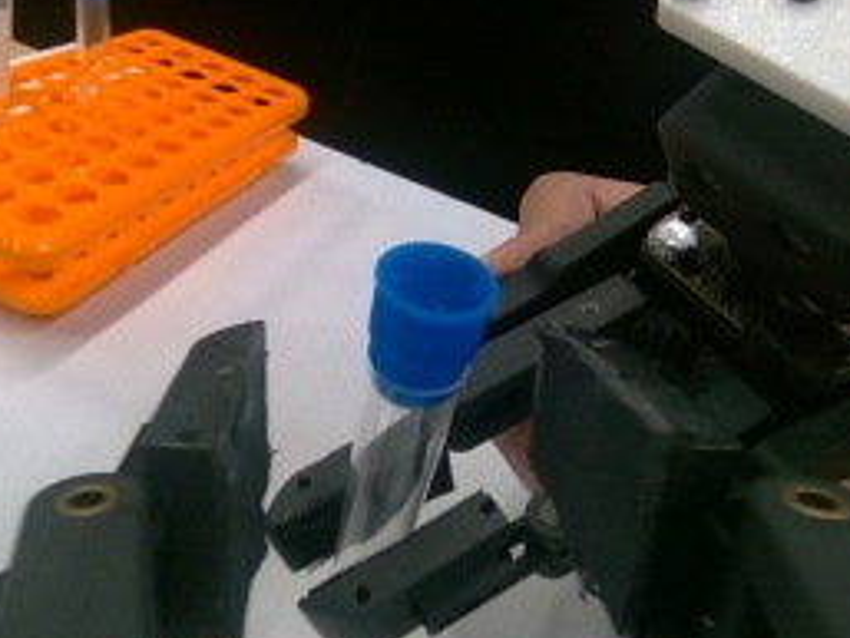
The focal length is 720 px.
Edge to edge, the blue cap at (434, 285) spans fifteen millimetres.
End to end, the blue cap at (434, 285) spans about twenty-four millimetres.
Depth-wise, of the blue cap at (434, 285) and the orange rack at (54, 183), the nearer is the blue cap.
